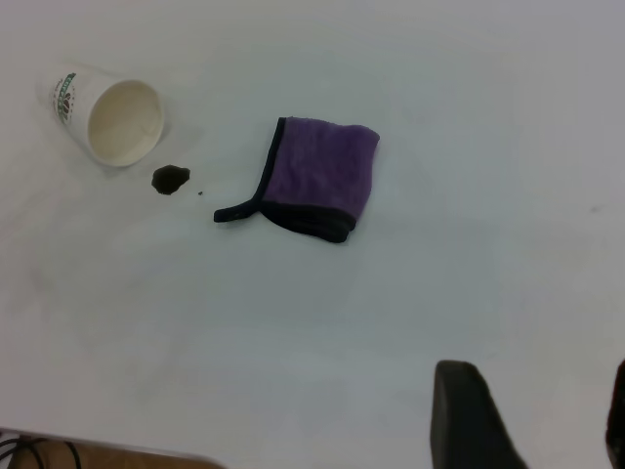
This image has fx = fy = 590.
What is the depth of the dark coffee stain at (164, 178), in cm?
62.6
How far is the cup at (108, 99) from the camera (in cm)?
57.5
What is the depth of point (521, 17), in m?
0.70
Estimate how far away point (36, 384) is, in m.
0.51
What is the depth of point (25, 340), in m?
0.53
